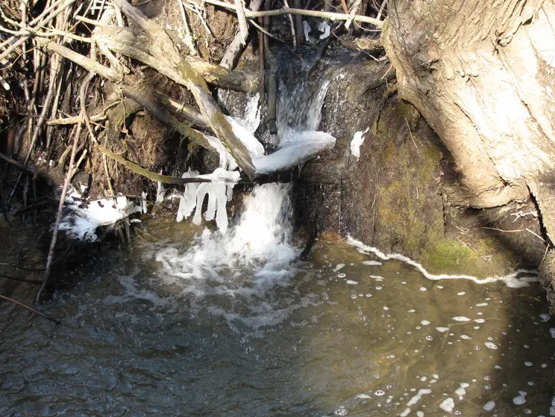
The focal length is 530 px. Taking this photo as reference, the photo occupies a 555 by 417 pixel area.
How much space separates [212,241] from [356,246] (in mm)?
1311

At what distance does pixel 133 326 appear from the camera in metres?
3.78

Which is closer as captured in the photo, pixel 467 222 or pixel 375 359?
pixel 375 359

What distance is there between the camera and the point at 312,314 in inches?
150

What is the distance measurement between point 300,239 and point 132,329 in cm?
169

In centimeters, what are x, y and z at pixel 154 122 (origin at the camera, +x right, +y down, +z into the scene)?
(-114, -80, 496)

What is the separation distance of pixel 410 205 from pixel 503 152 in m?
0.94

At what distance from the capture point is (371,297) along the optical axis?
3952mm

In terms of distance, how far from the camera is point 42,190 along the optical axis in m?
5.08

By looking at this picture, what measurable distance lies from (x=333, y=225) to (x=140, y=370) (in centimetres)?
211

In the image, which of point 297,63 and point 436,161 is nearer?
point 436,161

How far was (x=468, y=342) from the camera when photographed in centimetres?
346

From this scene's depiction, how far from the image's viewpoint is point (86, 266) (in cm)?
450

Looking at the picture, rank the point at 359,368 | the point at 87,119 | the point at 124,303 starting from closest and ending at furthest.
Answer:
the point at 359,368
the point at 124,303
the point at 87,119

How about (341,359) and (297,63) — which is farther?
(297,63)

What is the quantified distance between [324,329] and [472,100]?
5.92ft

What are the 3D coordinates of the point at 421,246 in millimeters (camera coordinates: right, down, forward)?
(1153, 303, 4247)

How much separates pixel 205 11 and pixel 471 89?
9.04 ft

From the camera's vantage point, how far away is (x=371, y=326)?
3660 millimetres

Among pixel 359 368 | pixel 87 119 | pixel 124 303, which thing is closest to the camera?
pixel 359 368

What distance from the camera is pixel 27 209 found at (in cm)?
491

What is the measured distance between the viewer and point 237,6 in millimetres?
4622

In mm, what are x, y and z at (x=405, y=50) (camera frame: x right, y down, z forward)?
(842, -1038, 3493)
